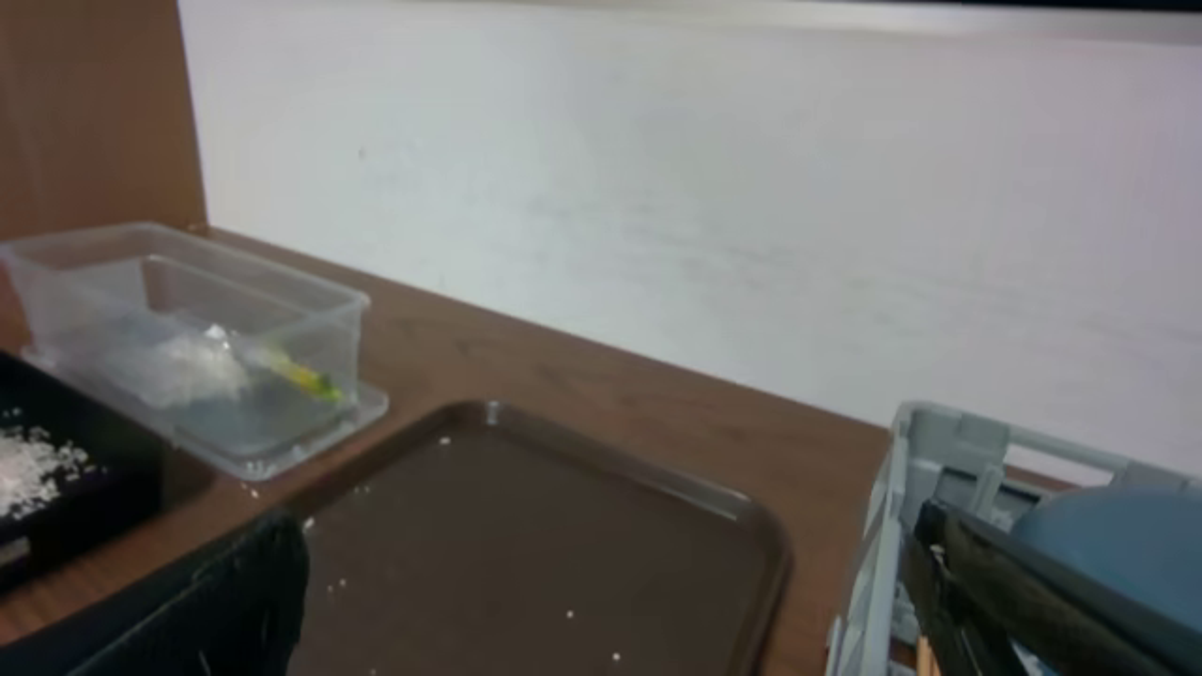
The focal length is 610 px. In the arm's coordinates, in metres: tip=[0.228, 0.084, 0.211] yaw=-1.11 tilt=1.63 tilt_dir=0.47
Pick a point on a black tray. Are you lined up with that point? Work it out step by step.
Black tray: pixel (523, 554)
Where the gripper would land, going straight down: below the image
Offset right in the image ≈ -0.033 m
Offset up in the image ≈ 0.236 m
Image right, in the arm's axes = (cos(yaw), sin(yaw)) = (cos(-1.11), sin(-1.11)) = (0.445, -0.896)
Image up, in the arm's axes = (-sin(yaw), cos(yaw)) = (0.896, 0.445)
Move = offset right × image right + offset up × image up = -0.033 × (0.445, -0.896) + 0.236 × (0.896, 0.445) = (0.197, 0.135) m
Goal = tip + move = (0.228, 0.084) + (0.197, 0.135) = (0.425, 0.219) m
Distance to move = √(0.197² + 0.135²) = 0.239 m
Lined up (within 0.02 m)? 0.239 ≥ 0.02, so no
